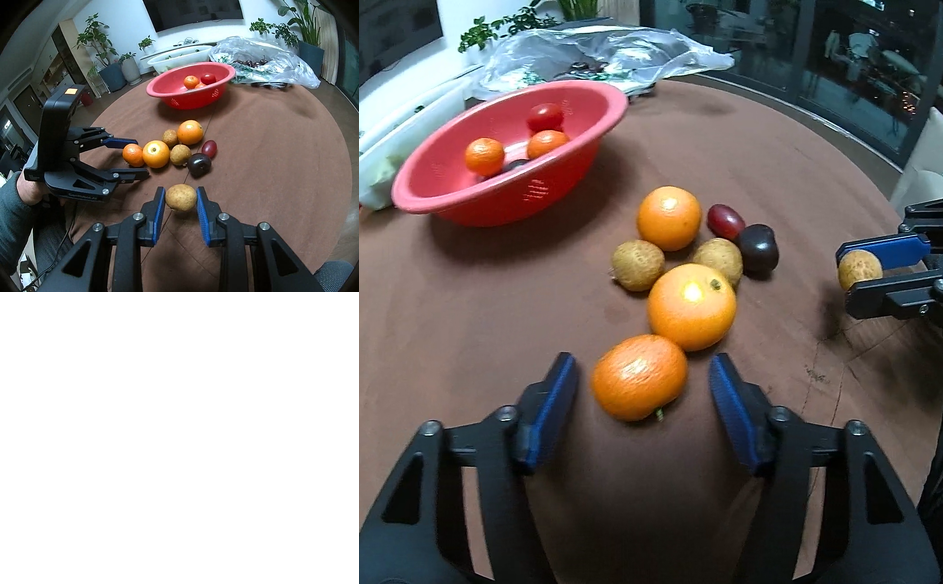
Determine the additional camera distance of pixel column 262, row 99 over pixel column 229, row 169.

The gap is 7.0 cm.

Determine the additional camera distance of the red bowl at column 170, row 94 over pixel column 134, row 229.

The gap is 14.4 cm.

Determine the additional camera distance of pixel column 179, row 88 over pixel column 186, row 141.

The gap is 14.3 cm.

Determine the additional camera distance of pixel column 108, row 96 over pixel column 286, row 154.

The gap is 201.8 cm.

Determine whether the mandarin at column 132, row 154 is located at a distance greater than 30 cm from the camera. Yes or no?

no

In the actual world, the red bowl at column 170, row 94 is how far from pixel column 286, row 154?

Close to 19.8 cm.

